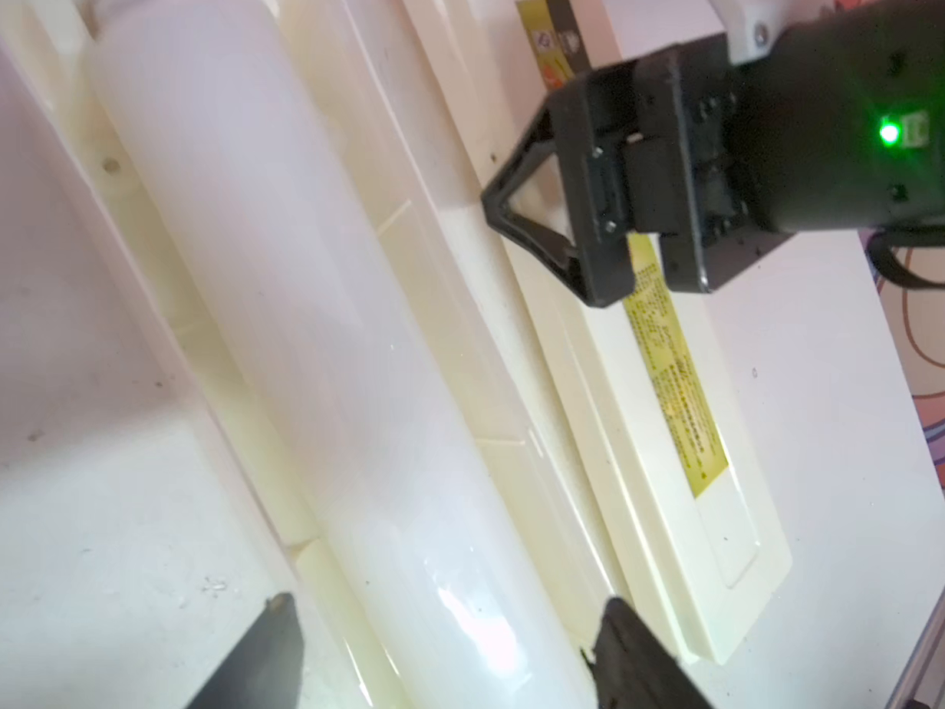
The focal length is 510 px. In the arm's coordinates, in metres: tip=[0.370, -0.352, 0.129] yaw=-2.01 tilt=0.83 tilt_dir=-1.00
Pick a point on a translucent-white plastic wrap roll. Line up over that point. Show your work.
Translucent-white plastic wrap roll: pixel (299, 321)
Where the gripper would land: (293, 541)
Error right in the image ≈ -0.015 m
Error up in the image ≈ 0.063 m
Image right, in the arm's axes = (cos(yaw), sin(yaw)) = (cos(-2.01), sin(-2.01)) = (-0.425, -0.905)
Image up, in the arm's axes = (-sin(yaw), cos(yaw)) = (0.905, -0.425)
Move = error right × image right + error up × image up = -0.015 × (-0.425, -0.905) + 0.063 × (0.905, -0.425) = (0.063, -0.013) m
Target = tip + move = (0.370, -0.352) + (0.063, -0.013) = (0.433, -0.365) m
Length of the move = √(0.063² + (-0.013)²) = 0.064 m
Lined up already (within 0.02 m)? 0.064 ≥ 0.02, so no
